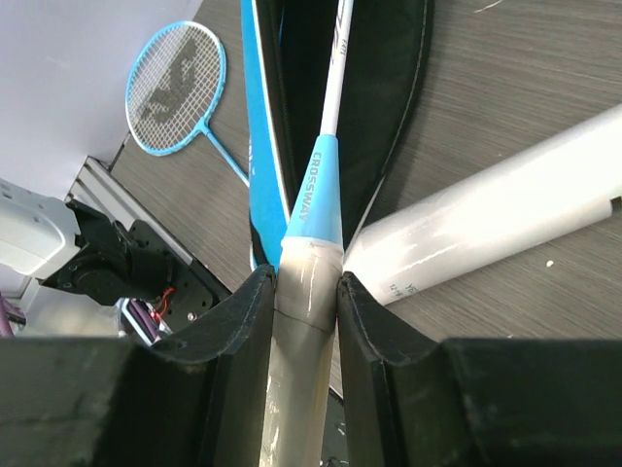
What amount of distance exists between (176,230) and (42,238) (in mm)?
185

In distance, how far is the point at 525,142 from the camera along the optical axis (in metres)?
0.306

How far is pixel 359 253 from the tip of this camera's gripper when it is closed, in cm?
14.6

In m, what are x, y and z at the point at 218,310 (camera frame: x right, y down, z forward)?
(-0.025, 0.020, 0.099)

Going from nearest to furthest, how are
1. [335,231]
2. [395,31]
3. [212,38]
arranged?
[335,231] < [395,31] < [212,38]

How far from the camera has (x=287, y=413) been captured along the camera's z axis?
0.400 feet

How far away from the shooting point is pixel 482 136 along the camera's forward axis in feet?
1.064

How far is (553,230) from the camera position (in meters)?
0.249

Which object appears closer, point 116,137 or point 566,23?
point 566,23

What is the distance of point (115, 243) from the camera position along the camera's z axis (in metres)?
0.393

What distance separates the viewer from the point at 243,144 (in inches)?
18.44

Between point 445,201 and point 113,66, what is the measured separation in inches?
23.44

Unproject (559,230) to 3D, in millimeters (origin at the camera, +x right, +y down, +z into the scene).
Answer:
(163, -2, 249)

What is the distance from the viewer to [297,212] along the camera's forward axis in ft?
0.487

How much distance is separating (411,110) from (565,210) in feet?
0.535

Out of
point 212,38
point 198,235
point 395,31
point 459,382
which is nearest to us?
point 459,382

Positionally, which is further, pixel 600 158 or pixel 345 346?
pixel 600 158

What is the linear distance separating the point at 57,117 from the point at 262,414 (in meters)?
0.669

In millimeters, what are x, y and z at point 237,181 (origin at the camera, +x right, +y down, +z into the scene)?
(-90, -62, 460)

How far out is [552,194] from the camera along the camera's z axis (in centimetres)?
23.7

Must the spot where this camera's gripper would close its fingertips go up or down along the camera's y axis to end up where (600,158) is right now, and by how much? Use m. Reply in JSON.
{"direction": "up", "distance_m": 0.063}

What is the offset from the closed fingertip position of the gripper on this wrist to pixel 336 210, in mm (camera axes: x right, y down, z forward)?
(12, -27, 1)

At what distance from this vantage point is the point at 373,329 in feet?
0.285

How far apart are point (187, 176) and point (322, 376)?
43.6 centimetres

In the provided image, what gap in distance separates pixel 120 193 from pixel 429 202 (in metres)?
0.484

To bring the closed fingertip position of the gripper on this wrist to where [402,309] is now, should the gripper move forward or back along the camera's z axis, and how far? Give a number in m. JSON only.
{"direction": "forward", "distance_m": 0.176}

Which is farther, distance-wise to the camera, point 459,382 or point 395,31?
point 395,31
